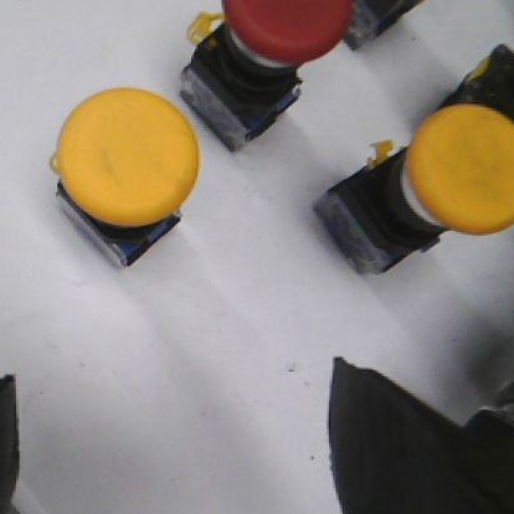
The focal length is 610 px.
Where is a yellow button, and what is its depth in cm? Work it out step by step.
Location: (126, 162)
Edge pixels: (77, 107), (177, 207)
Apparent span = sqrt((177 - 77)^2 + (207 - 107)^2) = 141 px
Real span: about 3.7 cm
Distance from the camera = focal length * real span / apparent span = 610 * 3.7 / 141 = 16.0 cm
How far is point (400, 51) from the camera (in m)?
0.259
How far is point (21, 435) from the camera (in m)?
0.216
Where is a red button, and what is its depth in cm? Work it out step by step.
Location: (291, 31)
Edge pixels: (235, 32), (344, 32)
Apparent span = 344 - 235 = 109 px
Real span: about 3.1 cm
Distance from the camera = focal length * real span / apparent span = 610 * 3.1 / 109 = 17.3 cm
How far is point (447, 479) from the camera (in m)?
0.081
